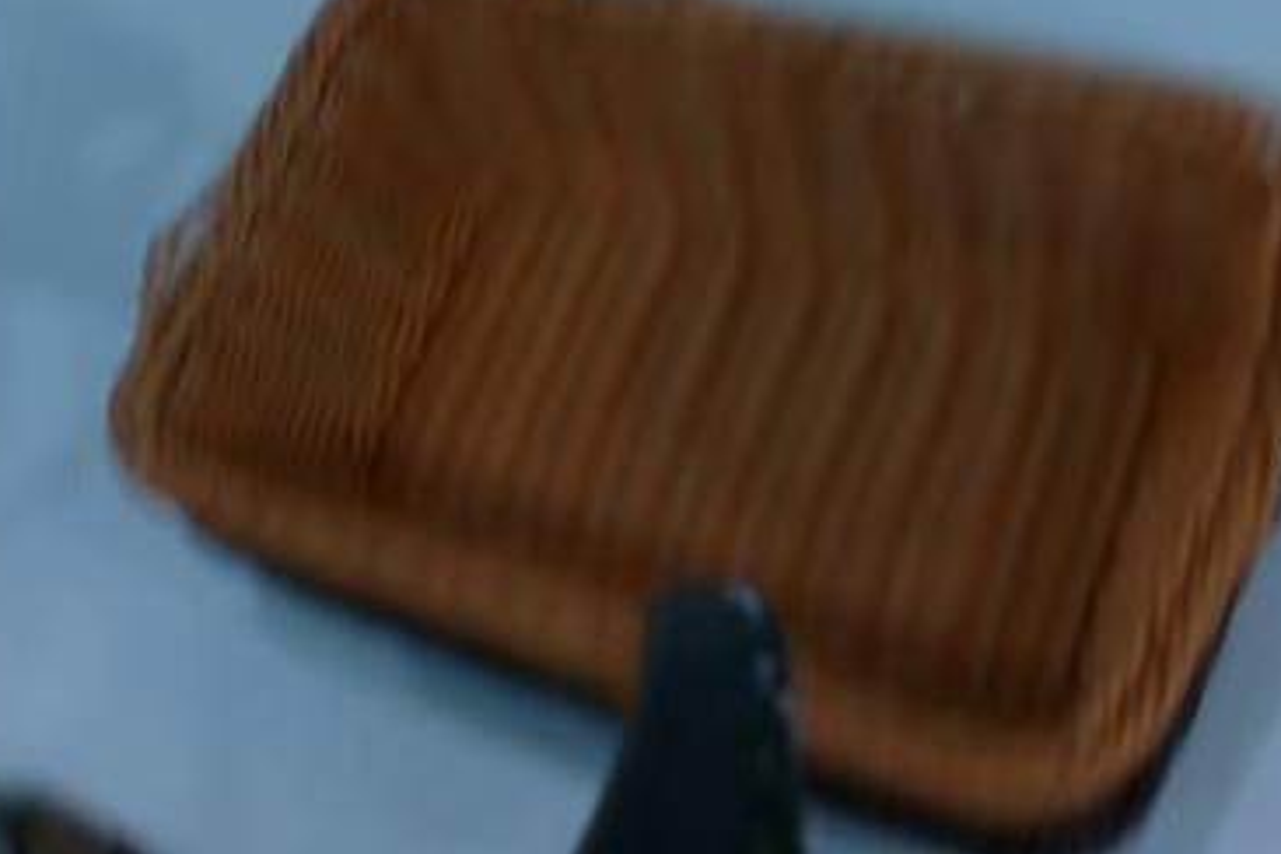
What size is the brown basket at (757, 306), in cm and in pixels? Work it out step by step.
Real span ~ 30.3 cm
Edges: (239, 149), (1267, 526)
Apparent span = sqrt((1267 - 239)**2 + (526 - 149)**2) = 1095 px
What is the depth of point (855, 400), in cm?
65.7
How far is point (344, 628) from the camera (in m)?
0.683
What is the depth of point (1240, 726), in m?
0.593
